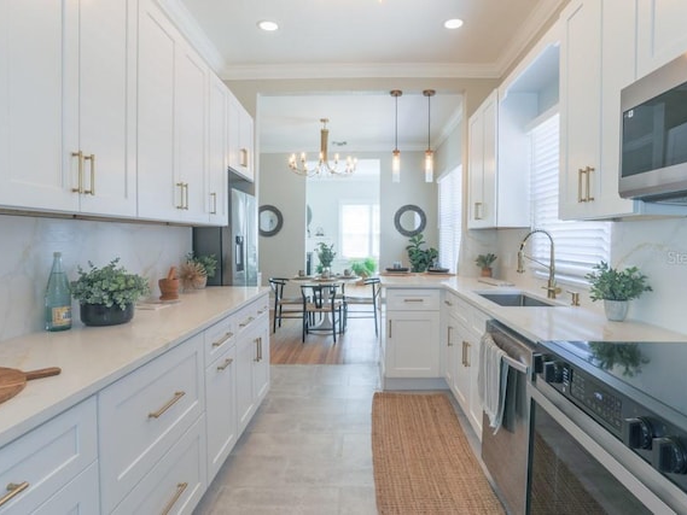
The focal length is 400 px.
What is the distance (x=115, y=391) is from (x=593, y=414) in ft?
4.37

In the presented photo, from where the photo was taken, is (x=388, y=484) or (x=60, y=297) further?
(x=388, y=484)

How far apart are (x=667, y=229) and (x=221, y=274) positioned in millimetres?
2824

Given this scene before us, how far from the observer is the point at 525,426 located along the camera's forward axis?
1.56m

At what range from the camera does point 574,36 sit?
1.87 metres

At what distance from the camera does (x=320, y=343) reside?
4.98 meters

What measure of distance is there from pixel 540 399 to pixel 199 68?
2.59 metres

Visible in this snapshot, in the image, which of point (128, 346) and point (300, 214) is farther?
point (300, 214)

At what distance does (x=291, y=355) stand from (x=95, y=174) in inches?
129

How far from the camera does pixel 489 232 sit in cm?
380

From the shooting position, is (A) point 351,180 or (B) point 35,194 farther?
(A) point 351,180

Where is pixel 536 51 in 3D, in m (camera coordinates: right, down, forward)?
(1.16, -1.24, 2.40)

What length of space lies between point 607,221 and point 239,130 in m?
2.70

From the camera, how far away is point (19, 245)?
159cm

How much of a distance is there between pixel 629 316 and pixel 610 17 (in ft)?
4.25

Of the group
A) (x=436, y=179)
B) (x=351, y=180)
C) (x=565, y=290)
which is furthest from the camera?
(x=351, y=180)

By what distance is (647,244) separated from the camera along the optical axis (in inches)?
70.6

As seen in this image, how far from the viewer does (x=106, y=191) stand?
5.30 feet

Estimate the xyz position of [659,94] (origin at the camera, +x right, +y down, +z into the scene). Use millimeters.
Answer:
(941, -484, 1176)

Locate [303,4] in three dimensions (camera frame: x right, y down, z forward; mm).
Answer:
(-270, -1730, 2755)

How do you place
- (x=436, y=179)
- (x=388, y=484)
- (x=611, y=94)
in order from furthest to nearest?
(x=436, y=179)
(x=388, y=484)
(x=611, y=94)

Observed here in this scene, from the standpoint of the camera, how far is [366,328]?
579 cm

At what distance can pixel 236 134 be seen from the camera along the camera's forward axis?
3245 millimetres
